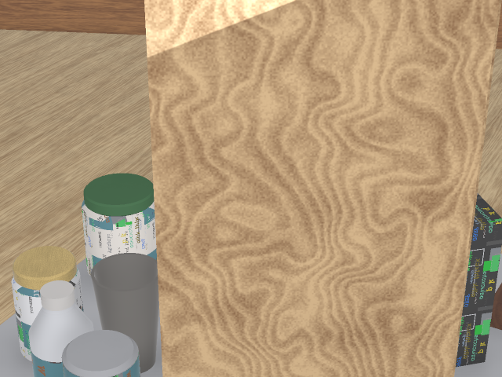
Q: What's the camera-distance offset of pixel (131,230) beyond the bottle seen at (56,327)? Use a full sentence.
A: In this image, pixel (131,230) is behind the bottle seen at (56,327) by roughly 22.8 cm.
Q: Compared with the cup seen at (129,304), is the jar seen at (118,217) farther from the camera?
A: yes
Q: Where along the depth axis is pixel (492,132), counting from the camera? Use a full sentence.
A: The distance between the lens and pixel (492,132) is 317.8 cm.
Q: Give me the range from the camera to pixel (45,224). Use a full sentence.
A: From the viewpoint of this photo, pixel (45,224) is 265.7 cm away.
